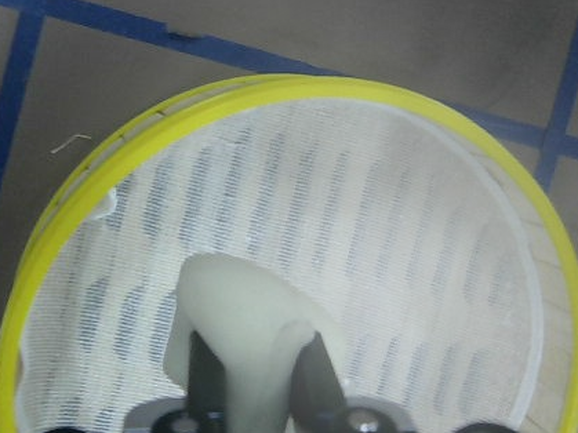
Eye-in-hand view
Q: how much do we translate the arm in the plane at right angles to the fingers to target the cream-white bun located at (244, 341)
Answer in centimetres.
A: 0.3 to the left, 1.5 up
